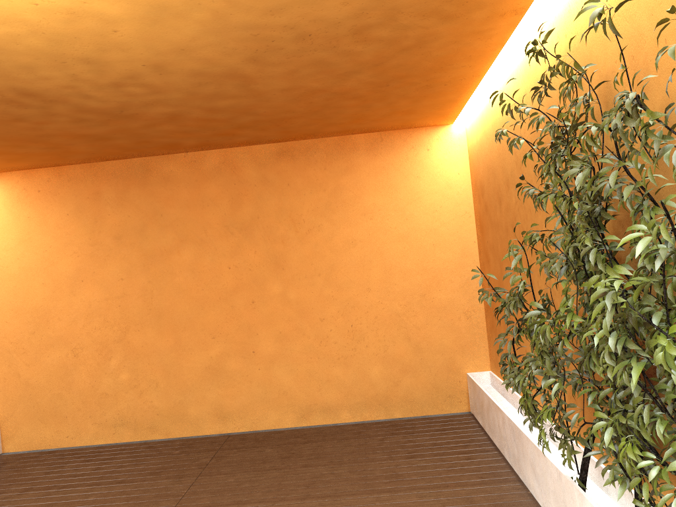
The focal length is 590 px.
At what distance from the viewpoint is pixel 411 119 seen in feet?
18.8

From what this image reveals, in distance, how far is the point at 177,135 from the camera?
18.0 feet

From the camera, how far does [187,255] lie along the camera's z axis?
622cm

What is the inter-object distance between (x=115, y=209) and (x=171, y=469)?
2.77 m

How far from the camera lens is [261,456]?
5.23 m

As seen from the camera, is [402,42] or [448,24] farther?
[402,42]

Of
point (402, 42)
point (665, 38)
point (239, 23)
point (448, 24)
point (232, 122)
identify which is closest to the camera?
point (665, 38)

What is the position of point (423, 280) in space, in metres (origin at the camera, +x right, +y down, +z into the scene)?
(0.89, 0.28, 6.12)

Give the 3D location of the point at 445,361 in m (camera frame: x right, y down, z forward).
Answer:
(1.12, 1.12, 6.09)

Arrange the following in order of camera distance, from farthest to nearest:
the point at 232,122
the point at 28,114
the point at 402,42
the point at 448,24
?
the point at 232,122
the point at 28,114
the point at 402,42
the point at 448,24

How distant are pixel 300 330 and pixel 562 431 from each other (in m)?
3.83

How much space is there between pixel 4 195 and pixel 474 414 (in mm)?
5466

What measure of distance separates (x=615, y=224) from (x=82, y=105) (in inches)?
144

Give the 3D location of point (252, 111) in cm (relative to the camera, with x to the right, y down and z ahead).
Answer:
(-72, -119, 492)

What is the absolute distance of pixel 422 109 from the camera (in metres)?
5.42

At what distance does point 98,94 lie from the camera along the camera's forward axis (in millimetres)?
4088

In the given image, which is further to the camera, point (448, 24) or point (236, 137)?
point (236, 137)

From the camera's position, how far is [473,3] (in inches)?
126

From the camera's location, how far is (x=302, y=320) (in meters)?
6.16

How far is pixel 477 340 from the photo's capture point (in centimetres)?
608

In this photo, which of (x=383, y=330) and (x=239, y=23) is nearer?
(x=239, y=23)

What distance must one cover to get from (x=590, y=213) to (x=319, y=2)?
175 centimetres

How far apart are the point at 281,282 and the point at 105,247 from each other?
192 cm
